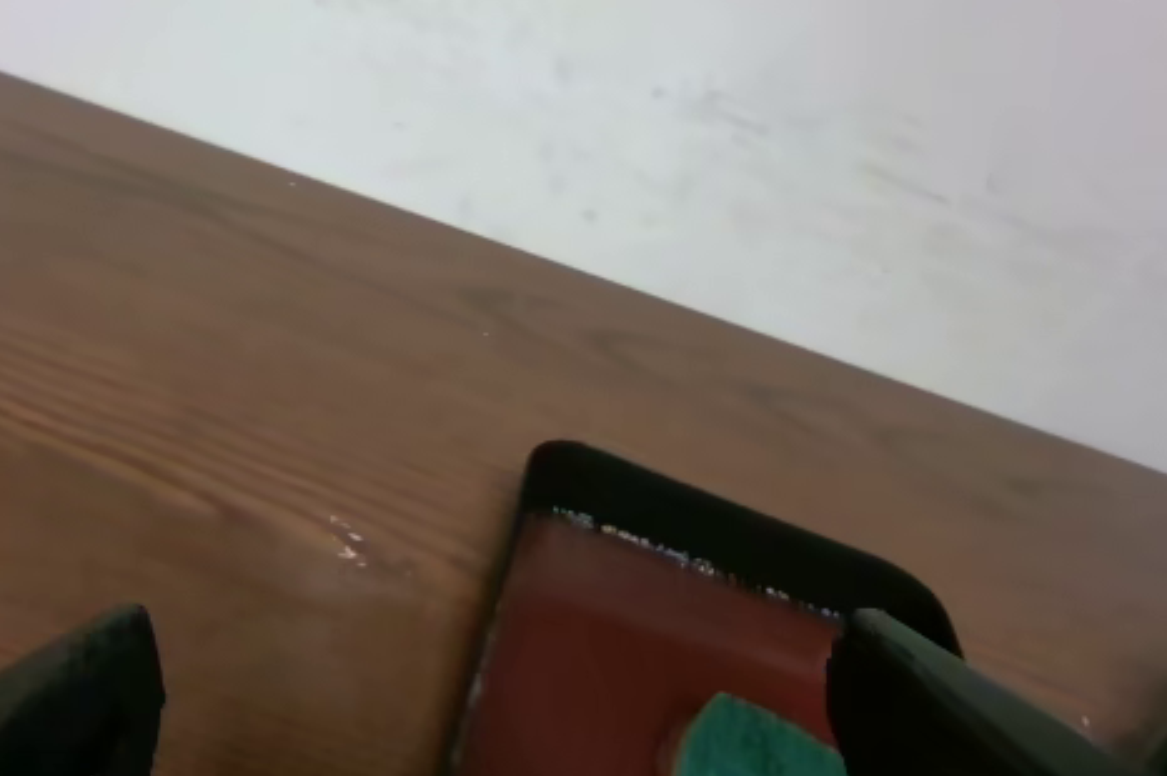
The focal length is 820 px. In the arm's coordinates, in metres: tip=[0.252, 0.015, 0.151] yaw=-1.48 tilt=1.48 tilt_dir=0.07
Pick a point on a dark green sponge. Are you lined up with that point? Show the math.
Dark green sponge: pixel (755, 767)
Going straight down, the gripper lands: below the image
Offset right in the image ≈ 0.127 m
Offset up in the image ≈ 0.087 m
Image right, in the arm's axes = (cos(yaw), sin(yaw)) = (cos(-1.48), sin(-1.48)) = (0.091, -0.996)
Image up, in the arm's axes = (-sin(yaw), cos(yaw)) = (0.996, 0.091)
Move = offset right × image right + offset up × image up = 0.127 × (0.091, -0.996) + 0.087 × (0.996, 0.091) = (0.098, -0.119) m
Target = tip + move = (0.252, 0.015) + (0.098, -0.119) = (0.350, -0.104) m
Distance to move = √(0.098² + (-0.119)²) = 0.154 m
Lined up (within 0.02 m)? 0.154 ≥ 0.02, so no
